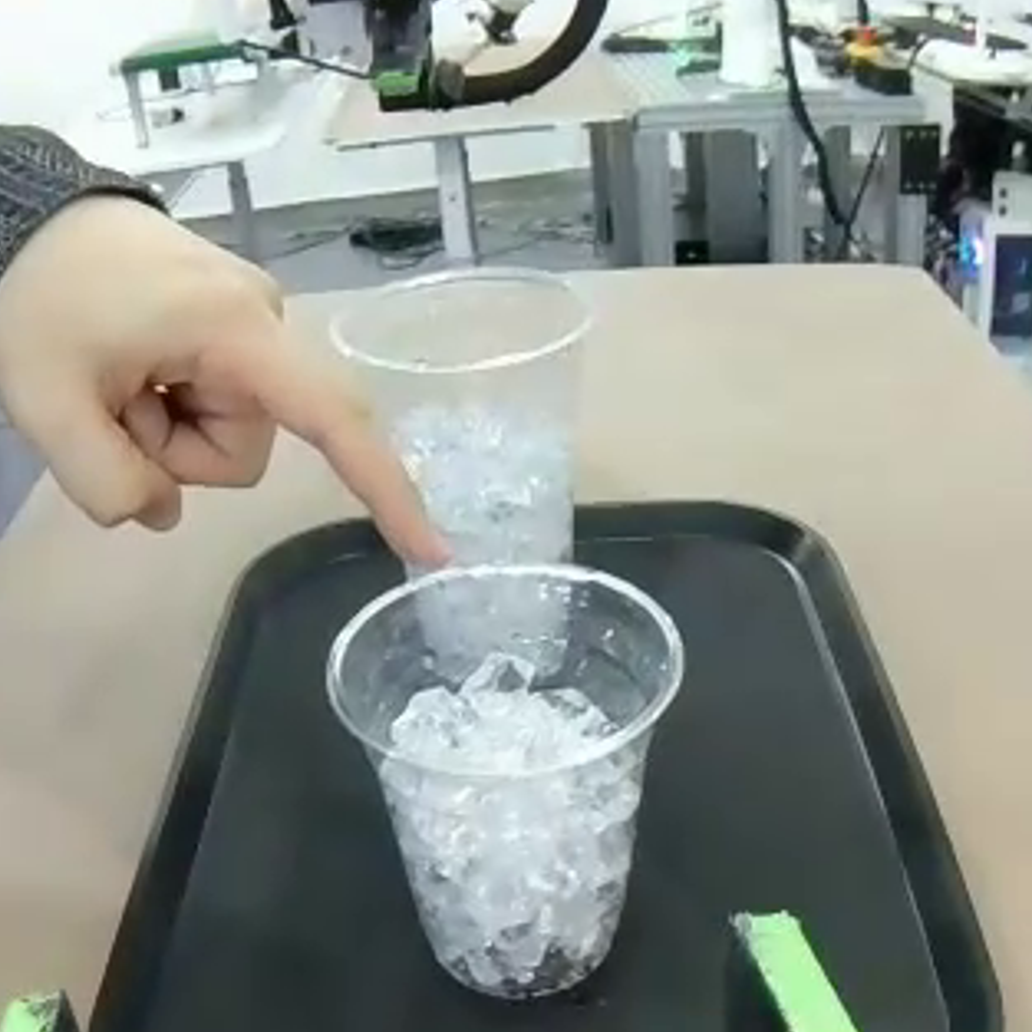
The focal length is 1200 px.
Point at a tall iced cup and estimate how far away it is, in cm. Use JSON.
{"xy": [499, 783], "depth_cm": 28.4}
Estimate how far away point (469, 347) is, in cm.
43.0
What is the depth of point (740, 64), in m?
2.031
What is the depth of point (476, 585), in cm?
33.8
